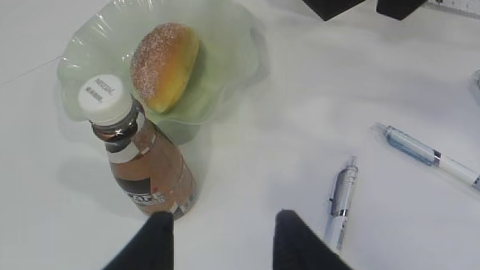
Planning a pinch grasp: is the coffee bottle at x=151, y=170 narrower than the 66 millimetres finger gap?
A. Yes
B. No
A.
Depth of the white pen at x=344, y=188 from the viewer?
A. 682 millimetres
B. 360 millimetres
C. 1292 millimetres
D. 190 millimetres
B.
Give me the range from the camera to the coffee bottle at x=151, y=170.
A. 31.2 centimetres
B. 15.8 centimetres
A.
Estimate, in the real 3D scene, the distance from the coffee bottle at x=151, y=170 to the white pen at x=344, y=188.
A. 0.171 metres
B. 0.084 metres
A.
